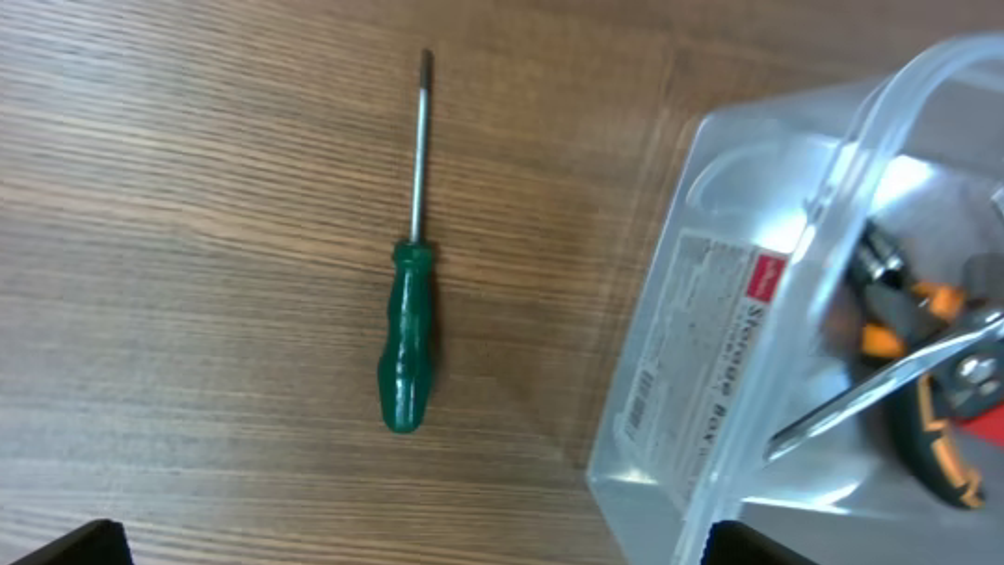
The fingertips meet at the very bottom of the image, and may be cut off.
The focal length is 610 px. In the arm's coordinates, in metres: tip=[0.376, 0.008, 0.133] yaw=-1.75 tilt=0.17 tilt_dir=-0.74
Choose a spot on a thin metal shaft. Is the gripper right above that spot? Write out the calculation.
Thin metal shaft: at (426, 54)
Going straight down, the gripper lands at: (387, 316)
Gap right in the picture ≈ 0.014 m
Gap up in the picture ≈ 0.090 m
Picture right, in the arm's axes = (cos(yaw), sin(yaw)) = (cos(-1.75), sin(-1.75)) = (-0.178, -0.984)
Picture up, in the arm's axes = (-sin(yaw), cos(yaw)) = (0.984, -0.178)
Move = gap right * picture right + gap up * picture up = 0.014 * (-0.178, -0.984) + 0.090 * (0.984, -0.178) = (0.086, -0.030) m
New position = tip + move = (0.376, 0.008) + (0.086, -0.030) = (0.462, -0.022) m
Length of the move = sqrt(0.086^2 + (-0.030)^2) = 0.091 m
Lined up (within 0.02 m)? 0.091 >= 0.02, so no
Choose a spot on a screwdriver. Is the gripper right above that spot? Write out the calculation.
Screwdriver: at (406, 363)
Going straight down, the gripper lands at: (387, 316)
Gap right in the picture ≈ 0.007 m
Gap up in the picture ≈ -0.016 m
Picture right, in the arm's axes = (cos(yaw), sin(yaw)) = (cos(-1.75), sin(-1.75)) = (-0.178, -0.984)
Picture up, in the arm's axes = (-sin(yaw), cos(yaw)) = (0.984, -0.178)
Move = gap right * picture right + gap up * picture up = 0.007 * (-0.178, -0.984) + (-0.016) * (0.984, -0.178) = (-0.017, -0.004) m
New position = tip + move = (0.376, 0.008) + (-0.017, -0.004) = (0.359, 0.004) m
Length of the move = sqrt((-0.017)^2 + (-0.004)^2) = 0.017 m
Lined up (within 0.02 m)? 0.017 < 0.02, so yes
